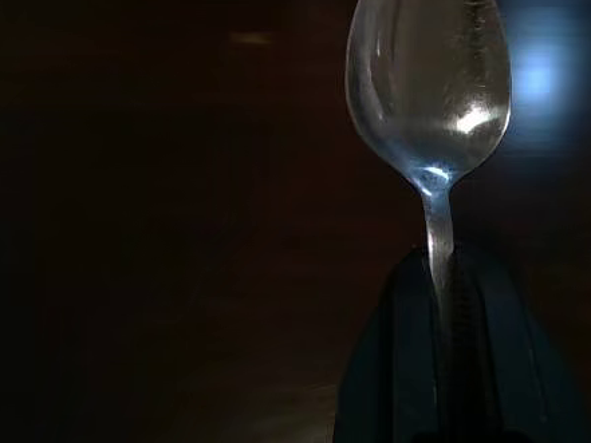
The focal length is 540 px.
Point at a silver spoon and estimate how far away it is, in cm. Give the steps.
Location: (428, 59)
Opposite edges: (361, 135), (503, 135)
Size in pixels = 503 - 361 = 142 px
Physical size: about 3.2 cm
Depth = focal length * physical size / size in pixels = 540 * 3.2 / 142 = 12.2 cm
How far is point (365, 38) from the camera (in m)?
0.121
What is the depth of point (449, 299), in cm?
9.4
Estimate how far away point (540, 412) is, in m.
0.068
